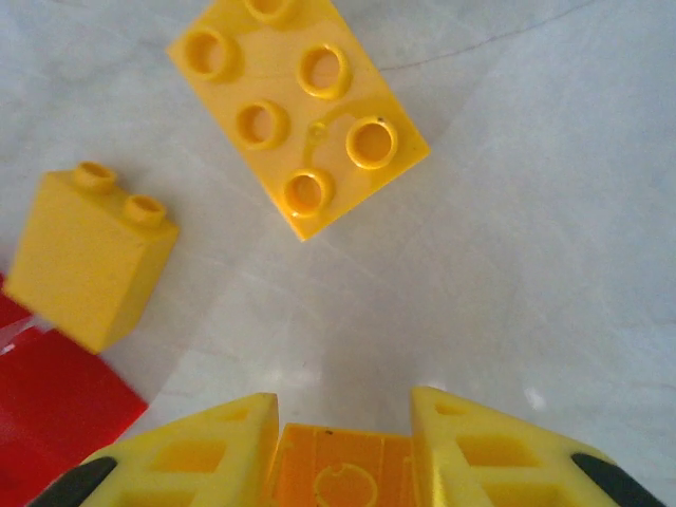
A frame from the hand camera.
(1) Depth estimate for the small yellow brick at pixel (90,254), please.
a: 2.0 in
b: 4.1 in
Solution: b
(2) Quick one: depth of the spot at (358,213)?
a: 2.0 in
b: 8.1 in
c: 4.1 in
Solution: c
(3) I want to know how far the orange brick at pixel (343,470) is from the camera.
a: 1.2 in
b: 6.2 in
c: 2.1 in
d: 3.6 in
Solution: d
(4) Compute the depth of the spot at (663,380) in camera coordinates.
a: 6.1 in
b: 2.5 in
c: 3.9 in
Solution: c
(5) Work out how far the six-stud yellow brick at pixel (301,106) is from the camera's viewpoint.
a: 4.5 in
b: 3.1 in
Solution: b
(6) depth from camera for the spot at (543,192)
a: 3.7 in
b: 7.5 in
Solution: a
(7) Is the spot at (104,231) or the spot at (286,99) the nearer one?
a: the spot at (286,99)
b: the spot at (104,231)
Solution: a
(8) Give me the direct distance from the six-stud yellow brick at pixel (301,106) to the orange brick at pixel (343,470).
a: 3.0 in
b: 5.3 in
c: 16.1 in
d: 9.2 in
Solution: a
